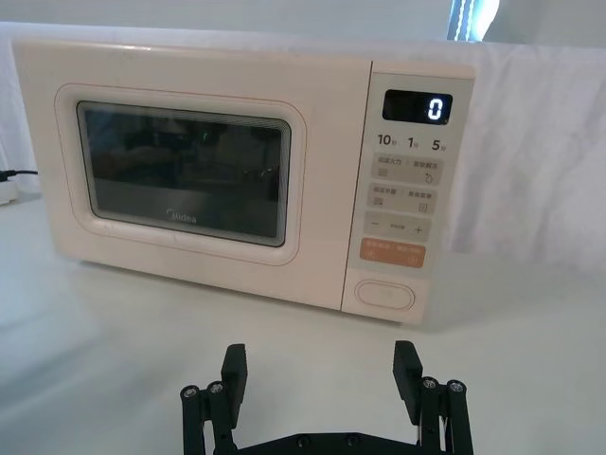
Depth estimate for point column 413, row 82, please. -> I'd estimate 11.6 in.
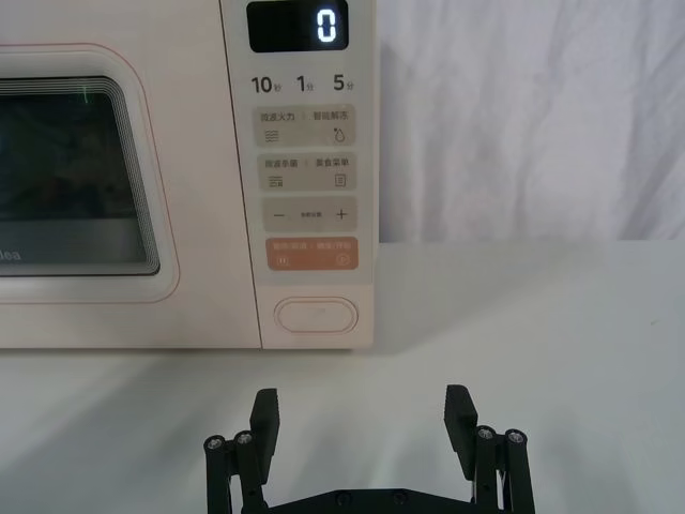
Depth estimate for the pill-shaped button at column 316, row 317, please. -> I'd estimate 11.6 in.
